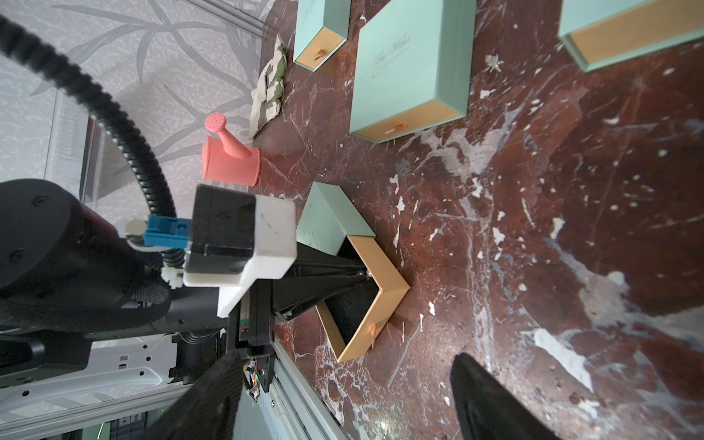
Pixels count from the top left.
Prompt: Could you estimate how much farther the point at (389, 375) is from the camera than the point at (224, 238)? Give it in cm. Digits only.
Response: 11.4

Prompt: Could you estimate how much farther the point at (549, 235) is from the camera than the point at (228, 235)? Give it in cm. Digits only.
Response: 2.9

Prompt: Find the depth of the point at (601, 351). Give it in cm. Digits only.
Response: 11.0

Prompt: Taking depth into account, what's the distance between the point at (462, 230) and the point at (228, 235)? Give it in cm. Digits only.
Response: 14.5

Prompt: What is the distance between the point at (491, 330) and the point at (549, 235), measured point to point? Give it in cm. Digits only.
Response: 6.1

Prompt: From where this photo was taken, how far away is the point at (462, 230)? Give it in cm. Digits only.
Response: 16.8

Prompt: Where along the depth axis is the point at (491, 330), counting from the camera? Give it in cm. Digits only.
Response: 14.8

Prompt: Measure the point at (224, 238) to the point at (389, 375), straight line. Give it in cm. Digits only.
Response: 18.5

